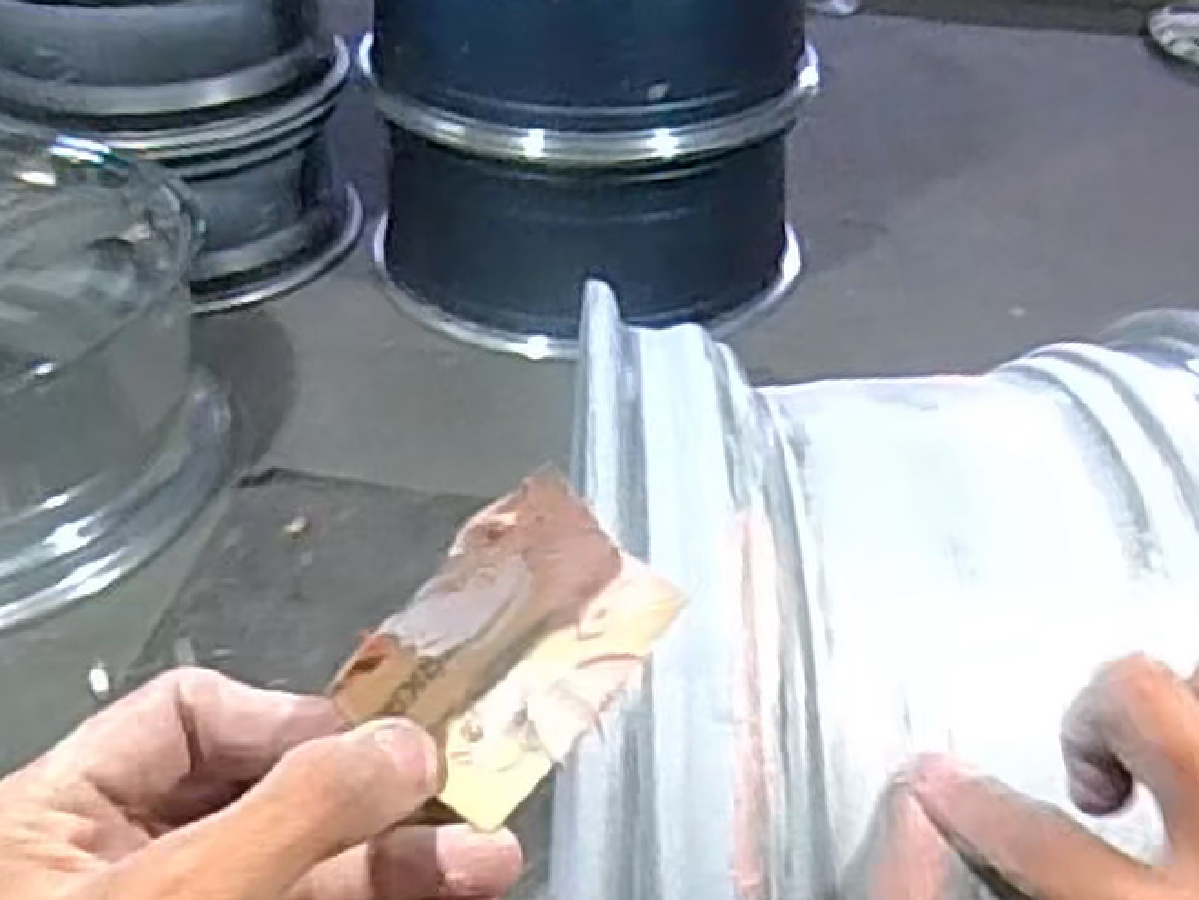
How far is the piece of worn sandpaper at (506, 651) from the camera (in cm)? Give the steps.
Edge pixels: (645, 563), (416, 820)
Physical size ≈ 7.3 cm
Size in the image = √((645 − 416)² + (820 − 563)²) = 344 px
Focal length ≈ 1380 px
Depth = focal length × physical size ÷ size in the image = 1380 × 7.3 ÷ 344 = 29.3 cm
